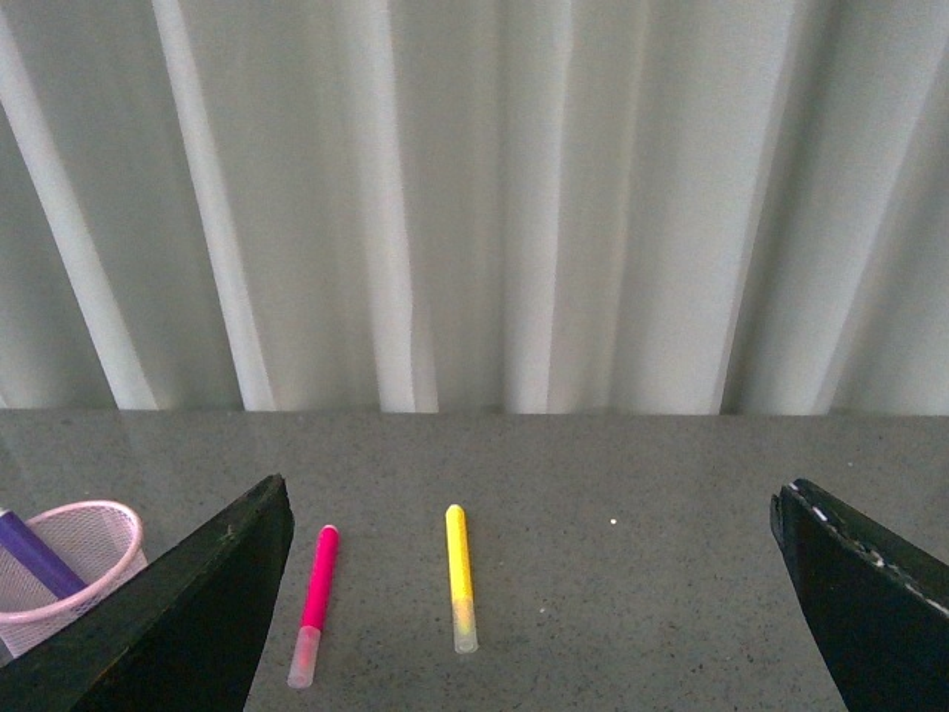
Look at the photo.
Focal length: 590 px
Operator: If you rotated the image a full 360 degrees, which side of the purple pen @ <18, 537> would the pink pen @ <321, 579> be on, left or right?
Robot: right
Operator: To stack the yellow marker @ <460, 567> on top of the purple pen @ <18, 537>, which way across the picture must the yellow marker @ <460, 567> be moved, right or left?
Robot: left
